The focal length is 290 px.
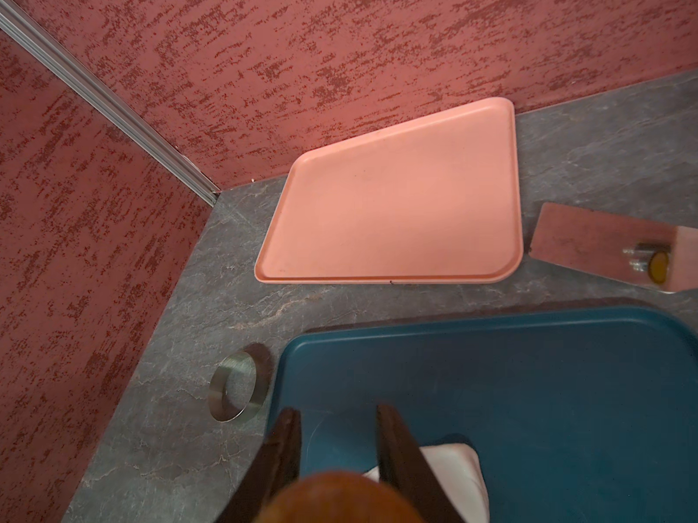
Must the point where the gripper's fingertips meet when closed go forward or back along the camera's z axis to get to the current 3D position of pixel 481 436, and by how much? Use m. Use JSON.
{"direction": "forward", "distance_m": 0.160}

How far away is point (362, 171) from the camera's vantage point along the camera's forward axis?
488 mm

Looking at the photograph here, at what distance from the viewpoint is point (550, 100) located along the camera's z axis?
40.7 cm

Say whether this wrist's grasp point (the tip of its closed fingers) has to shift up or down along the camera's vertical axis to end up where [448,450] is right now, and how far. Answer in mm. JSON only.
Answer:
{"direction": "down", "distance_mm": 100}

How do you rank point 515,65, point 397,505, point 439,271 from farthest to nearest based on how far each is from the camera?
point 515,65
point 439,271
point 397,505

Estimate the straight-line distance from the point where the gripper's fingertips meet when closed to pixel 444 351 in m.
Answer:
0.23

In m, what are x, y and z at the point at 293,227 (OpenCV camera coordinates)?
(-0.097, -0.055, 0.503)

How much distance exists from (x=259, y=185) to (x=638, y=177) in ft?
1.93

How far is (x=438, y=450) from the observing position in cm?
25.9

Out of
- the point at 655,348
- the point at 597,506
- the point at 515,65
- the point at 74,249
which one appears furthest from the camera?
the point at 74,249

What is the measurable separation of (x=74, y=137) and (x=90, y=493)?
0.56 meters

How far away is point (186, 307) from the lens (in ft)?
1.78

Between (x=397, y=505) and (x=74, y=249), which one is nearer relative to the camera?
(x=397, y=505)

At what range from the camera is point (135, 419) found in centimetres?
46.4

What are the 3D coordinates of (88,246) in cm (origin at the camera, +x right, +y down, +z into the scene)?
(-49.1, -2.6, 52.7)

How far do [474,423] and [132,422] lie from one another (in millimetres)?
514

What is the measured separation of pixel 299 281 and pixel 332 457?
0.21 m

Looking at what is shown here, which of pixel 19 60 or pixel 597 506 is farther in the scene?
pixel 19 60

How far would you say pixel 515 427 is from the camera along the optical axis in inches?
9.81

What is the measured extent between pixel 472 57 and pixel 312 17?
212mm

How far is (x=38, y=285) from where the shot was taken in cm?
46.6

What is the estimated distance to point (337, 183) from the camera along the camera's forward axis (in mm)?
502

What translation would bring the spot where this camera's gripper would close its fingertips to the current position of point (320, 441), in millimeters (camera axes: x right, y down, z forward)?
(-26, 128, 216)

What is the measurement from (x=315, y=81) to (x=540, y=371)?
45.0cm

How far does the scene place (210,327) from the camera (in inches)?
19.11

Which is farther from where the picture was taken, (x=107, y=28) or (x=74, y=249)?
(x=74, y=249)

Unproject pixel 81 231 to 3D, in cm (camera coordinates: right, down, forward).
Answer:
(-49.8, -5.3, 51.9)
